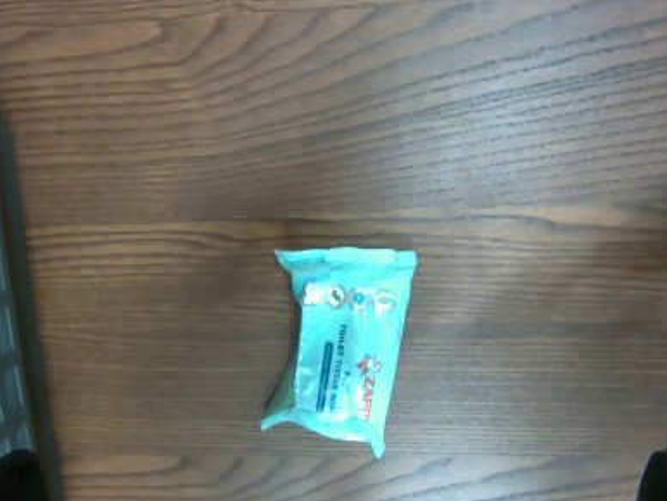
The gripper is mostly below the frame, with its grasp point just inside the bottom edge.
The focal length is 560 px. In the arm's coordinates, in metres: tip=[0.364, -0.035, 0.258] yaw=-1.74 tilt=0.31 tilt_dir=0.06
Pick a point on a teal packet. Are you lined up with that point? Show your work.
Teal packet: at (351, 282)
Spot straight below the gripper: (362, 275)
Error right in the picture ≈ -0.006 m
Error up in the picture ≈ -0.004 m
Picture right, in the arm's axes = (cos(yaw), sin(yaw)) = (cos(-1.74), sin(-1.74)) = (-0.168, -0.986)
Picture up, in the arm's axes = (-sin(yaw), cos(yaw)) = (0.986, -0.168)
Move = error right × picture right + error up × picture up = -0.006 × (-0.168, -0.986) + (-0.004) × (0.986, -0.168) = (-0.003, 0.007) m
Goal = tip + move = (0.364, -0.035) + (-0.003, 0.007) = (0.361, -0.028) m
Distance to move = √((-0.003)² + 0.007²) = 0.008 m
Lined up (within 0.02 m)? 0.008 < 0.02, so yes
